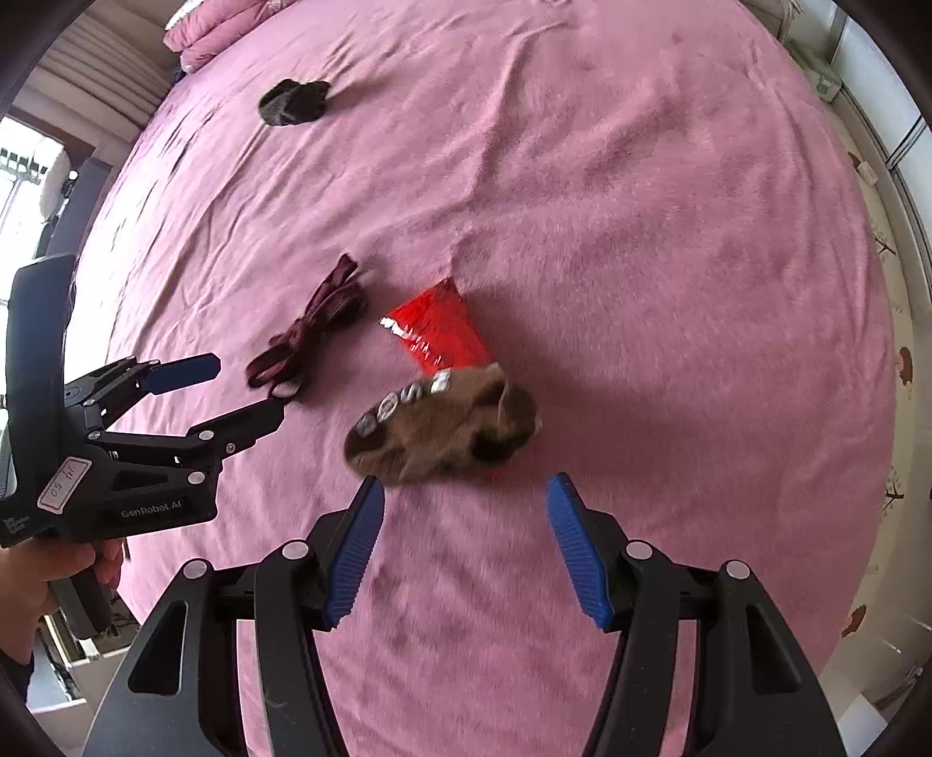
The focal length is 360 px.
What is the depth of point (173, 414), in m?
0.282
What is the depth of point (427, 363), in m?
0.182
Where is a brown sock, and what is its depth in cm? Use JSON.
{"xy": [443, 431], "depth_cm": 16.0}
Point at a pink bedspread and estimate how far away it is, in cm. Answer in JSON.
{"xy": [641, 175], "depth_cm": 17.7}
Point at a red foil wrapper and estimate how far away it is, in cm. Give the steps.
Pixel: (440, 335)
Edges: (409, 355), (470, 319)
Size in pixels = √((470 − 409)² + (355 − 319)²) = 71 px
Physical size ≈ 3.7 cm
Distance from the camera = focal length × physical size ÷ size in pixels = 360 × 3.7 ÷ 71 = 18.8 cm
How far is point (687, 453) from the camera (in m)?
0.160
